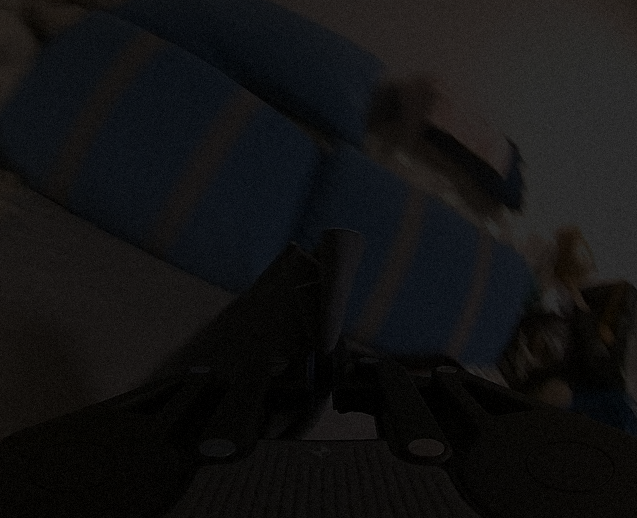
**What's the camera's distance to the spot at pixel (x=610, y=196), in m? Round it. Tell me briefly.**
It's about 1.02 m away.

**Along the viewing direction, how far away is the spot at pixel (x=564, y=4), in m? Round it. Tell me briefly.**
The camera is 0.77 m from the spot at pixel (x=564, y=4).

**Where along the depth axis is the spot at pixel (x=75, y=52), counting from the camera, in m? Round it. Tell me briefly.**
That's 0.41 m.

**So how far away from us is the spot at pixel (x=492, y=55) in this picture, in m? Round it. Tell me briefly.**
The depth is 0.85 m.

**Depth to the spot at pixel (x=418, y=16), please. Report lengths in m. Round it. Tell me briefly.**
Depth: 0.80 m.

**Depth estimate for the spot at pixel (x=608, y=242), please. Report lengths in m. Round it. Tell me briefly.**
It's 1.08 m away.

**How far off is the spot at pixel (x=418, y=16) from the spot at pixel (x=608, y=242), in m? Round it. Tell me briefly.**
About 1.12 m, straight-line.

